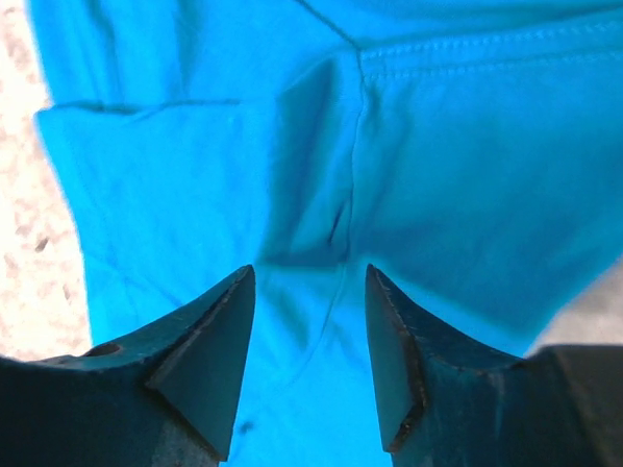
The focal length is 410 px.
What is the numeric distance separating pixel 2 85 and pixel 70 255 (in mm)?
98

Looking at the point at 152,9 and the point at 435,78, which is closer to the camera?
the point at 435,78

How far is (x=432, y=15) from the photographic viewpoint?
11.9 centimetres

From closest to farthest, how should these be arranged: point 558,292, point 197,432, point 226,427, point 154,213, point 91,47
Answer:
point 197,432
point 226,427
point 558,292
point 91,47
point 154,213

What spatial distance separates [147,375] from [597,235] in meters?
0.13

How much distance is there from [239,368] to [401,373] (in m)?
0.06

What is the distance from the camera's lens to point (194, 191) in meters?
0.19

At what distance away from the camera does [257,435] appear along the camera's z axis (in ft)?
0.79

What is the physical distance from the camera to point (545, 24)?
108mm

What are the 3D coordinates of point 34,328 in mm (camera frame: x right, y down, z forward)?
(-205, 71, 308)

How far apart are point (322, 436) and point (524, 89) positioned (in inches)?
7.39

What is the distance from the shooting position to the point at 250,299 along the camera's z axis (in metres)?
0.14

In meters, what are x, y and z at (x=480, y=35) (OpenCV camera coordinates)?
(0.049, -0.058, 0.116)

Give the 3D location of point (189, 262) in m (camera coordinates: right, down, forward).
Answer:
(-0.061, 0.014, 0.206)

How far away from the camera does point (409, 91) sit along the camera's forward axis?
0.13 metres

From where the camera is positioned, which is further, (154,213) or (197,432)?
(154,213)

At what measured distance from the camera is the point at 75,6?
0.561 feet

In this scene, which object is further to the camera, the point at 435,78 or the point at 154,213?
the point at 154,213

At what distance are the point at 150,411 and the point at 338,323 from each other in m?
0.12

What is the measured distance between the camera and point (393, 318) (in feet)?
0.31

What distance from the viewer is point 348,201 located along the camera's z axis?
0.16 metres

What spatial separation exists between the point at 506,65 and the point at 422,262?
7.2 centimetres

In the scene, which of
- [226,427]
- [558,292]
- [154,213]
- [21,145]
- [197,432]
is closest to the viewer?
[197,432]
